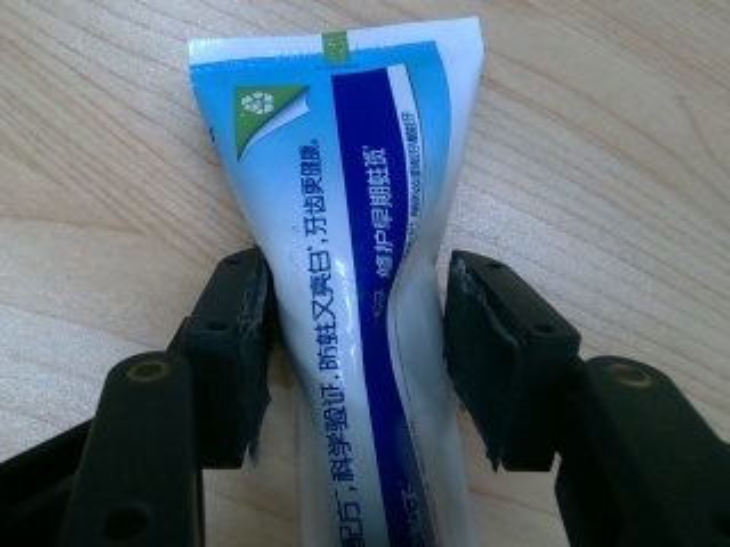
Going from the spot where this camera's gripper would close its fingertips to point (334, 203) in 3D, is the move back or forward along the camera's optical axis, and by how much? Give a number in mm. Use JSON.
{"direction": "back", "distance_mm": 30}

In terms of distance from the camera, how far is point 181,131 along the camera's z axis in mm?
108

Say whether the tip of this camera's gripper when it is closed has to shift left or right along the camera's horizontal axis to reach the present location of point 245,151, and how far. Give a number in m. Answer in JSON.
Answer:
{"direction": "left", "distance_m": 0.020}

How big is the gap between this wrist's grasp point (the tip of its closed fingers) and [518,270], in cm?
4.0

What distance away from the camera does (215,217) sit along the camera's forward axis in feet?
0.356

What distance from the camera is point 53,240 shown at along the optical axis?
0.333 ft

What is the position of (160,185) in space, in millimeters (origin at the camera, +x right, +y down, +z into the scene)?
(-46, -20, 107)

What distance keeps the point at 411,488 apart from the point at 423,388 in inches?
0.62

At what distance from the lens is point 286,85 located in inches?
3.63

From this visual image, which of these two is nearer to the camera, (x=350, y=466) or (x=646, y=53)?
(x=350, y=466)

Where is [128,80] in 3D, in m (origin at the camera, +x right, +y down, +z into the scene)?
(-0.053, -0.044, 0.107)

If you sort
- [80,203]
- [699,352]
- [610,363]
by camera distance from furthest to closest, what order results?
[699,352] > [80,203] > [610,363]

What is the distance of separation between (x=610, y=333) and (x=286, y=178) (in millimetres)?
88

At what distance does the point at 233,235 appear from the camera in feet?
0.358

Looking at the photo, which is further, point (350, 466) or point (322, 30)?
point (322, 30)

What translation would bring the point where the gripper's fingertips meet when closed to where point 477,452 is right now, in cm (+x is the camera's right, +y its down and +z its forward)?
(2.7, 3.4, 0.3)

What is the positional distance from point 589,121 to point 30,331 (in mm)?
139

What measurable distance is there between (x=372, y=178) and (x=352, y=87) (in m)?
0.021

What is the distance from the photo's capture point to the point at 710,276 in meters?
0.131

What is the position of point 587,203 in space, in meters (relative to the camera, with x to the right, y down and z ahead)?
(0.054, -0.017, 0.126)

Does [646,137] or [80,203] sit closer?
[80,203]

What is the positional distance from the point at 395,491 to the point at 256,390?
0.086 feet

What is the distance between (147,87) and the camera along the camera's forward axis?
0.353 feet

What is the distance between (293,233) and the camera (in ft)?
0.268

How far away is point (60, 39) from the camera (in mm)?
105

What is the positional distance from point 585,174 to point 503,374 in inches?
2.88

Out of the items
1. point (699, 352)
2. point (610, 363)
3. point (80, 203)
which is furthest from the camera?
point (699, 352)
